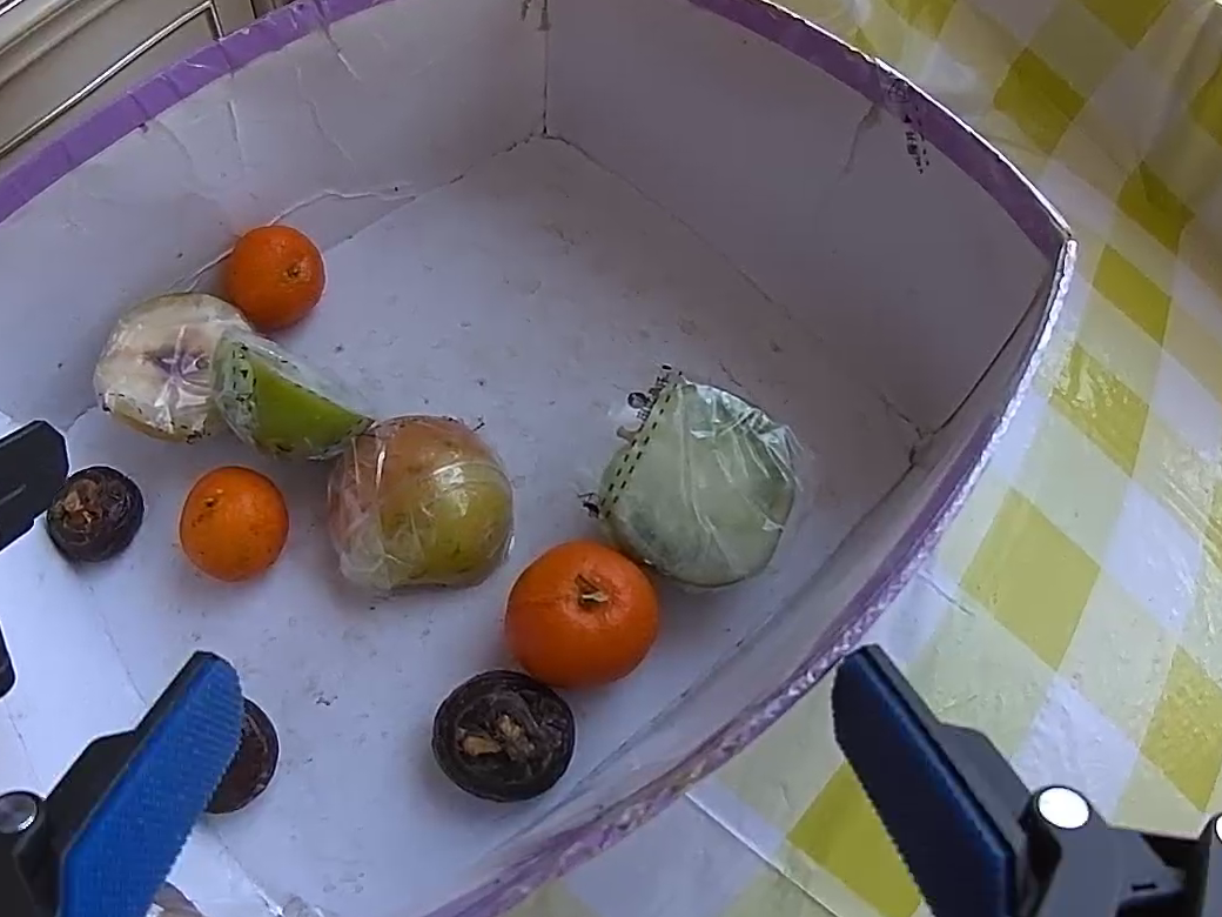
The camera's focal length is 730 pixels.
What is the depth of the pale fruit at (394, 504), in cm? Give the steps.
True size ≈ 6.0 cm
Edges: (329, 509), (513, 495)
Size in pixels = √((513 - 329)² + (509 - 495)²) = 185 px
Depth = focal length × true size / size in pixels = 730 × 6.0 / 185 = 23.7 cm
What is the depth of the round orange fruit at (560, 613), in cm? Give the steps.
True size ≈ 4.4 cm
Edges: (505, 613), (658, 613)
Size in pixels = 658 - 505 = 153 px
Depth = focal length × true size / size in pixels = 730 × 4.4 / 153 = 21.0 cm
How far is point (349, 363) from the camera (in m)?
0.284
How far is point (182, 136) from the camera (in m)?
0.226
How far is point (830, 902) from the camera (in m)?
0.187
